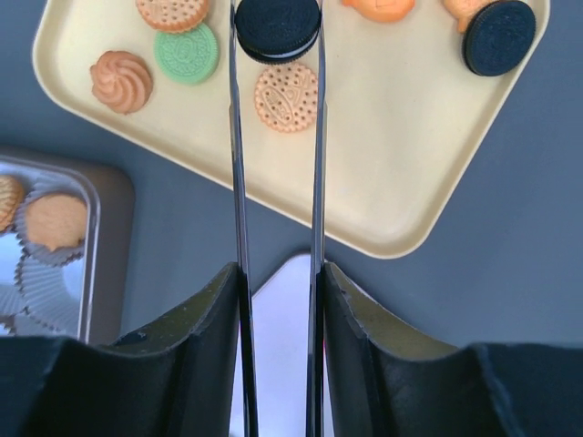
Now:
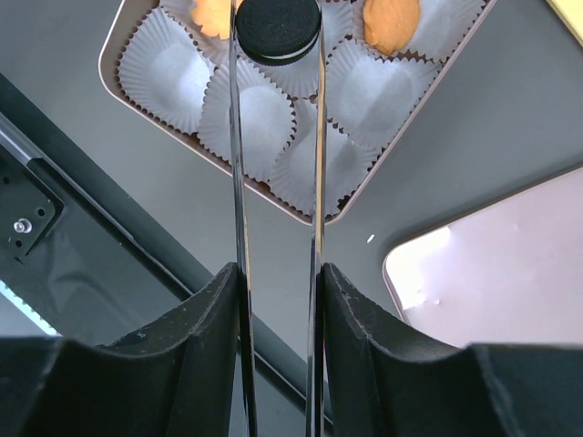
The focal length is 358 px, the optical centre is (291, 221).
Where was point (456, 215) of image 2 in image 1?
hidden
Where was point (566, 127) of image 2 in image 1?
[255, 241]
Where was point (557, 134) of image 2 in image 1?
[252, 248]
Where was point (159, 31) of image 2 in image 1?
out of view
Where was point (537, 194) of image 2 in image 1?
[264, 299]
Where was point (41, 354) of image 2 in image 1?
on the gripper
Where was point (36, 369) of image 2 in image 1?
on the gripper
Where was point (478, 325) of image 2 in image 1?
[282, 415]
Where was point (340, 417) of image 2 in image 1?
on the gripper
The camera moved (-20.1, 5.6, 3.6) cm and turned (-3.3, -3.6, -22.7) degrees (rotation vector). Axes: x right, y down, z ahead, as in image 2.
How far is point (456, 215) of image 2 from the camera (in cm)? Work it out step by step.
Match in image 1: hidden, so can't triangulate
Depth: about 26.8 cm
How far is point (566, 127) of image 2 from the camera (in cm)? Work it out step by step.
Match in image 1: (255, 241)
Lens distortion: small
Corrected for the turn = (255, 241) rotated by (3.3, 3.6, 22.7) degrees = (276, 210)
Disparity in x = 276 - 566 = -290 px
Pixels from centre = 276 - 291 = -15 px
Depth = (focal length * move right - pixels from centre * move ahead) / disparity = (358 * (-20.1) - (-15) * 3.6) / (-290) = (-7195.8 - (-54)) / (-290) = -7141.8 / (-290) = 24.6 cm
